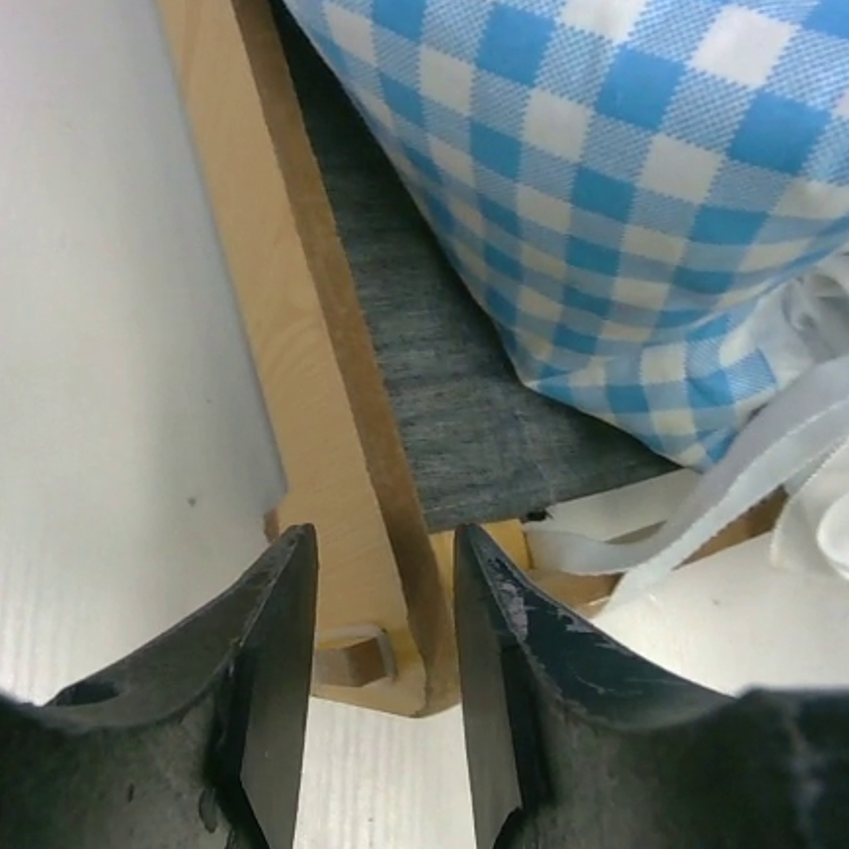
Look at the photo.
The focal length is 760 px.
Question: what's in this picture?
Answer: Two dark gripper fingers are at the corner of a light wooden tray-like box that holds a blue and white checked fabric item, with white ribbon by its edge.

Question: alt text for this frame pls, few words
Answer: Gripper over a wooden box corner

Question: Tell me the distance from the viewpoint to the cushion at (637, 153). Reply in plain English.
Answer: From where the picture was taken, the cushion at (637, 153) is about 134 millimetres away.

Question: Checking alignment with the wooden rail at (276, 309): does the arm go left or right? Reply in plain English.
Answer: Relative to the end effector, the wooden rail at (276, 309) falls on the left.

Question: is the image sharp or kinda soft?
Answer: It's a bit soft and grainy overall, but the main shapes are clear.

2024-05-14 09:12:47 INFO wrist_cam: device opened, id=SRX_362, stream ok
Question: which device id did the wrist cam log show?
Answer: The log shows device id SRX_362.

